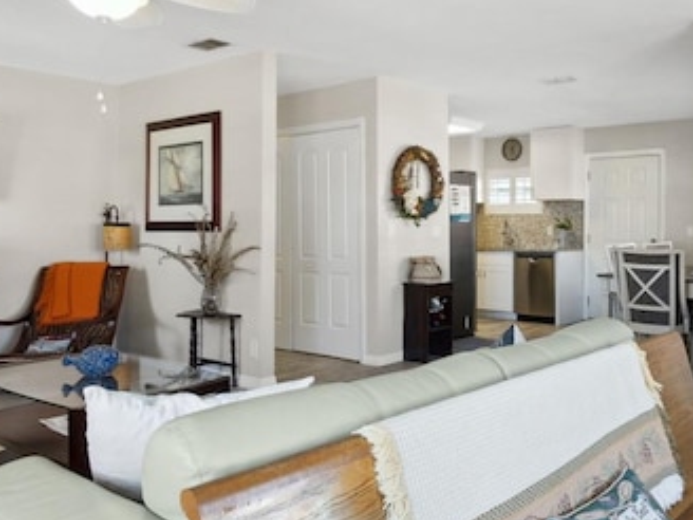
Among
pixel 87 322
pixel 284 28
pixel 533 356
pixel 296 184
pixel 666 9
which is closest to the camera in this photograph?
pixel 533 356

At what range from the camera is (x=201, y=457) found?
992 millimetres

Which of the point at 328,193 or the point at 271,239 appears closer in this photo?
the point at 271,239

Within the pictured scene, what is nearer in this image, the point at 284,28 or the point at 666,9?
the point at 666,9

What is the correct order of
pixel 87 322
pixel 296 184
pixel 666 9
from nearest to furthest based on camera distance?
pixel 666 9 < pixel 87 322 < pixel 296 184

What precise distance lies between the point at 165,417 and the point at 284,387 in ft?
0.76

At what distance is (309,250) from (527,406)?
4936 millimetres

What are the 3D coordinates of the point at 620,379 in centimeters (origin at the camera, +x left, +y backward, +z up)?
(-71, -165, -31)

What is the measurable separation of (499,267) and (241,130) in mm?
4299

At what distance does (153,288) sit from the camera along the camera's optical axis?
5979 millimetres

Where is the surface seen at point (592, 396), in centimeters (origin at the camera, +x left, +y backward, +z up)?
(-58, -152, -32)

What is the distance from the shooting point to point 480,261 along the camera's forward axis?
853 cm

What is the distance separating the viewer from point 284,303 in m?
6.47

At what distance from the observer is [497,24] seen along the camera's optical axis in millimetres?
3969

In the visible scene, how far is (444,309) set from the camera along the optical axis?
5801mm

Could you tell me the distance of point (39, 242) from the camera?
599 centimetres

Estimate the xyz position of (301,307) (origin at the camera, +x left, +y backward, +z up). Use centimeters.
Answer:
(37, -630, -42)

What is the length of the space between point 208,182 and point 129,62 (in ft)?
3.57

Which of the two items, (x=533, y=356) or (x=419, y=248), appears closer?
(x=533, y=356)

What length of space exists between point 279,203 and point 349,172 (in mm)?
961

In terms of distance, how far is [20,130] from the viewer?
5.85 m

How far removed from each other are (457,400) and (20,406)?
10.2 feet

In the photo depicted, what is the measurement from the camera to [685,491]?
1.69 meters
